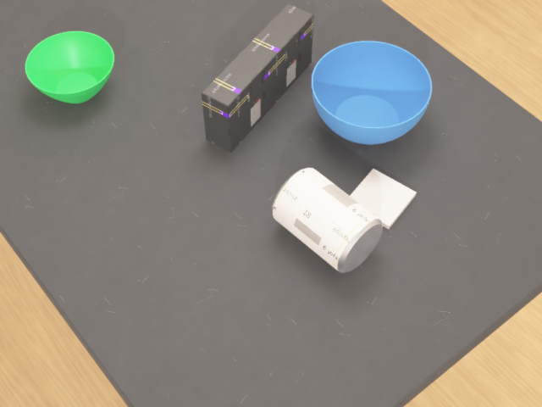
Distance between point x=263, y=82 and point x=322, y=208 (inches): 8.3 inches
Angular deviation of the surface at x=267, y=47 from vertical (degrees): 90 degrees
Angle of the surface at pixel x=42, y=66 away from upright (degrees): 32 degrees
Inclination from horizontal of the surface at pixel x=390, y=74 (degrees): 60 degrees
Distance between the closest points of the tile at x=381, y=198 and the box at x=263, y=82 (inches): 6.3 inches
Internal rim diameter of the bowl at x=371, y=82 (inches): 5.7 inches
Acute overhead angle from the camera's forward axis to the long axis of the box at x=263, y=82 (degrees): 34 degrees
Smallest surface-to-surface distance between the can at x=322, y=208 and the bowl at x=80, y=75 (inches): 11.3 inches
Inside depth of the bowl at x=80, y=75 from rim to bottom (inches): 1.9 inches
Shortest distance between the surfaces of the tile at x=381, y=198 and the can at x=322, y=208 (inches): 0.9 inches
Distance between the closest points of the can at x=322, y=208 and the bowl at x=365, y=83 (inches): 2.6 inches
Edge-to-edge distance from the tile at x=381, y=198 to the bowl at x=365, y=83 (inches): 1.2 inches
